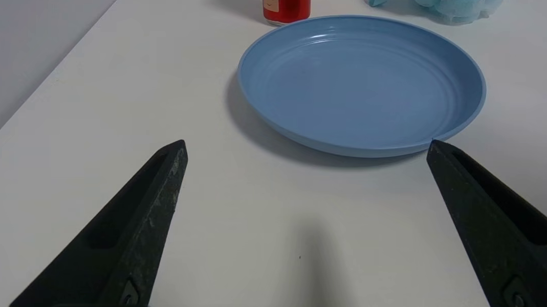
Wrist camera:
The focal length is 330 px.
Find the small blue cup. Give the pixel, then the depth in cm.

I can't tell, because I don't see any small blue cup.

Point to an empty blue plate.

(363, 84)

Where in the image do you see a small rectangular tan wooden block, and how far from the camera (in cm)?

I don't see any small rectangular tan wooden block in this image.

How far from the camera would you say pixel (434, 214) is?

20.0 cm

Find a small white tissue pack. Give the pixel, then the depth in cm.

This image doesn't seem to have a small white tissue pack in it.

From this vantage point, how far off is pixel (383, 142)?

24.2 cm

